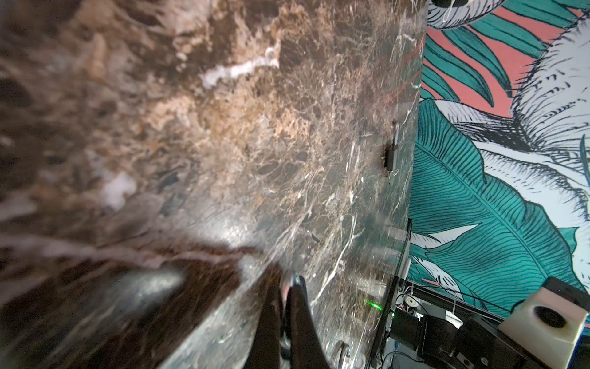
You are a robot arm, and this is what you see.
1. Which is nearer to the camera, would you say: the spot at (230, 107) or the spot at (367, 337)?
The nearer one is the spot at (230, 107).
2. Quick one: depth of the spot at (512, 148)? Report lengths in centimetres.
About 46.3 centimetres.
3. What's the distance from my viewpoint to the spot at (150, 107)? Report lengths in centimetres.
Looks like 6.0 centimetres.
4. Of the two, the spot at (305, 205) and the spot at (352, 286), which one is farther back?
The spot at (352, 286) sits farther back.
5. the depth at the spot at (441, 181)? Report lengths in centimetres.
About 57.8 centimetres from the camera.
